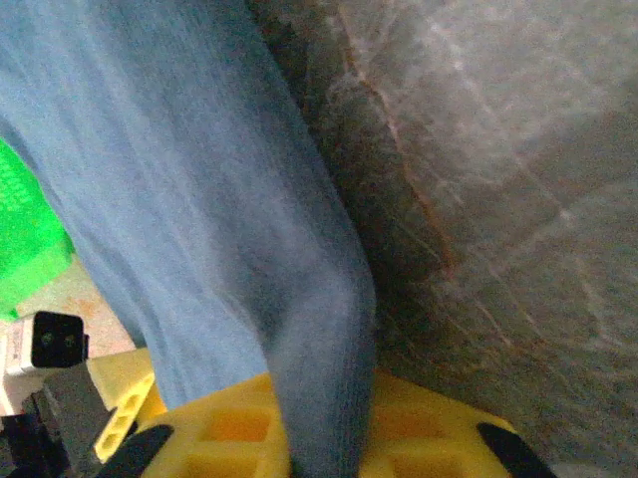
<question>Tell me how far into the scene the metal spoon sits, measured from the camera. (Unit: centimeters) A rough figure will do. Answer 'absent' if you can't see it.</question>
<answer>absent</answer>
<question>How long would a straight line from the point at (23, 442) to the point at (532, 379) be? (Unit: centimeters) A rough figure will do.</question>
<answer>29</answer>
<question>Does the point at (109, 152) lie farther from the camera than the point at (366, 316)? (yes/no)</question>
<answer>yes</answer>
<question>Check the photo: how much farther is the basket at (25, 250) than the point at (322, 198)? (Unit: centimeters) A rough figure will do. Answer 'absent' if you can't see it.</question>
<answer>31</answer>
